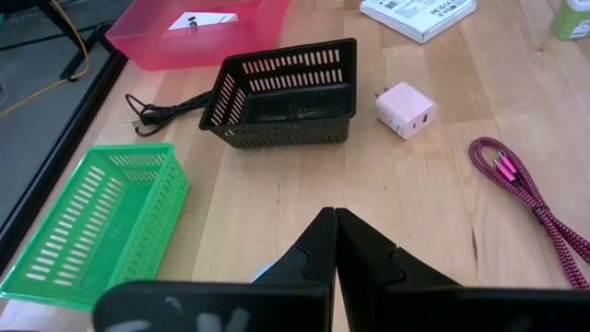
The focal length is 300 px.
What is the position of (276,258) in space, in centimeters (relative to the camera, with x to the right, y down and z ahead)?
(-1.9, 7.8, 25.8)

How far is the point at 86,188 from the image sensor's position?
311mm

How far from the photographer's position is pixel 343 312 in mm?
222

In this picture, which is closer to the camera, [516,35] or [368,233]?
[368,233]

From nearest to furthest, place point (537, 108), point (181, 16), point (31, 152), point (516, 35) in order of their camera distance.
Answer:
1. point (537, 108)
2. point (516, 35)
3. point (181, 16)
4. point (31, 152)

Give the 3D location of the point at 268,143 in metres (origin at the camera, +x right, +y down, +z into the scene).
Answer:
(-0.031, -0.027, 0.318)

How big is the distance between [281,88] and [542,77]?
272 millimetres

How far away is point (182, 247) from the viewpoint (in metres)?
0.29

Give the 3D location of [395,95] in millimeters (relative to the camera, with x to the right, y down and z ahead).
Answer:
(96, -72, 292)

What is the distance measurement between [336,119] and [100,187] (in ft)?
0.87

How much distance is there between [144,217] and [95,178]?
0.370 ft

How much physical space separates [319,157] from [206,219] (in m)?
0.13

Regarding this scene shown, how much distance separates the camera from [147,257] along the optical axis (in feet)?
0.86

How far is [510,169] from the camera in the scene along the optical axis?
0.792 ft

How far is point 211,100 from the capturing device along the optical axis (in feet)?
1.03

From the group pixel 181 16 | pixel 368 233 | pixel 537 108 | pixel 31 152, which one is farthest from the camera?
pixel 31 152

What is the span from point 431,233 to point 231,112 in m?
0.24

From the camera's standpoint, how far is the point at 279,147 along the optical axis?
32.7cm

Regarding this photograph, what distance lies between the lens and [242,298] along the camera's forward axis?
35 millimetres

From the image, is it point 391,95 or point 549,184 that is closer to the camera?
point 549,184

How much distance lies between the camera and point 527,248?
0.705ft

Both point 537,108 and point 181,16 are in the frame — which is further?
point 181,16

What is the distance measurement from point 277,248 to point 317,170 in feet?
0.28
